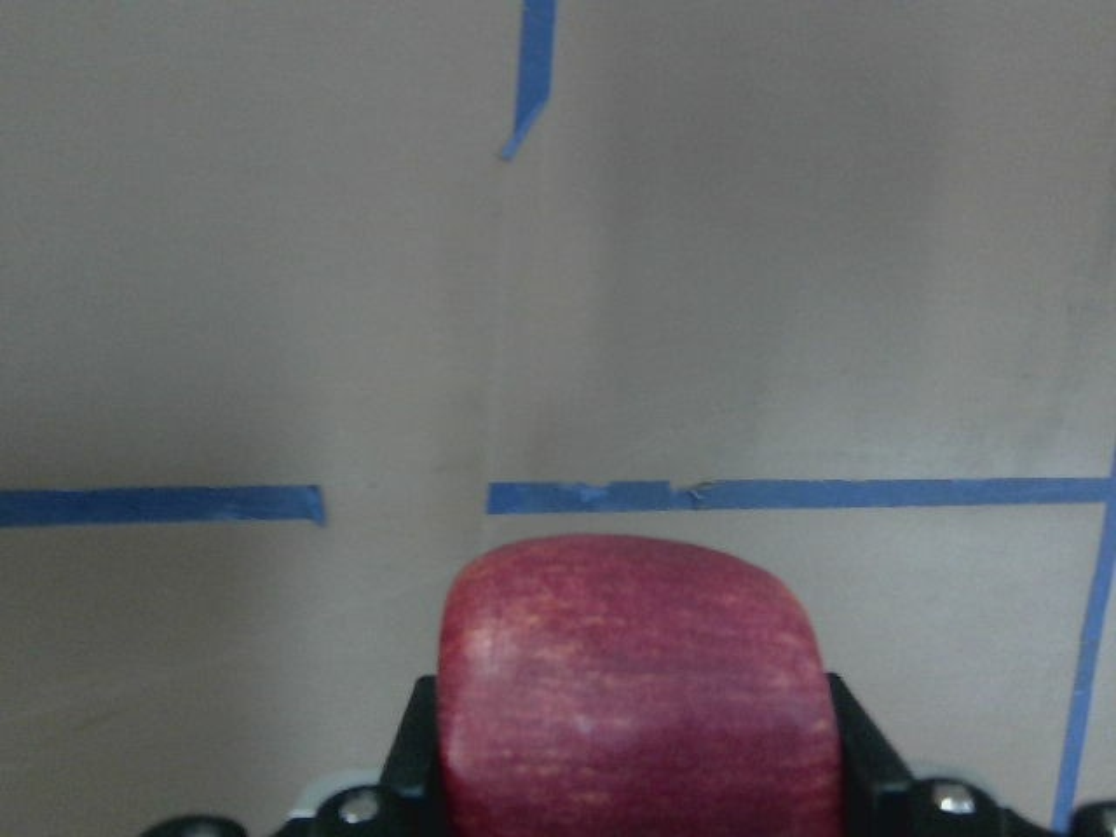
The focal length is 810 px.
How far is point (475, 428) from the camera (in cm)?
24.2
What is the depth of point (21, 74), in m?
0.199
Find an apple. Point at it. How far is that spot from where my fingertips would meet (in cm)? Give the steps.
Where the fingertips would meet: pixel (625, 711), depth ≈ 16.0 cm
Apple: pixel (633, 689), depth ≈ 12.9 cm
Forward = object depth − fingertip depth = 12.9 − 16.0 = -3.1 cm
Right of the fingertips ≈ -0.1 cm
Down from the fingertips ≈ -1.5 cm
Total distance = √(forward² + right² + down²) = √((-3.1)² + (-0.1)² + (-1.5)²) = 3.4 cm
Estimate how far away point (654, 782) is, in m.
0.125
